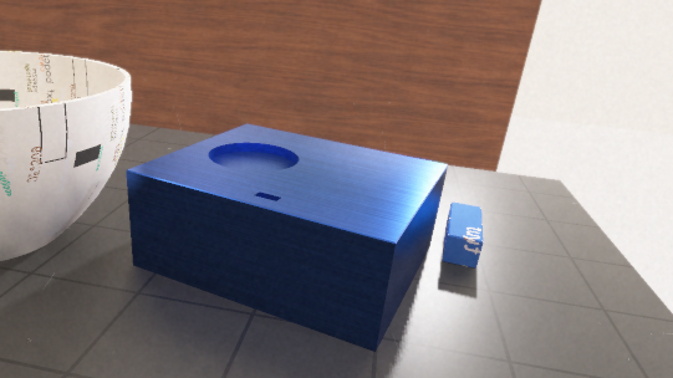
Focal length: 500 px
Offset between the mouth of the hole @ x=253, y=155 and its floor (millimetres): 6
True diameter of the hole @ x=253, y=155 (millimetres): 51
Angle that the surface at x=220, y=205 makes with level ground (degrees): 90
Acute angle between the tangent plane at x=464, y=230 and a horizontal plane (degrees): 1
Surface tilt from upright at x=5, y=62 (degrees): 2
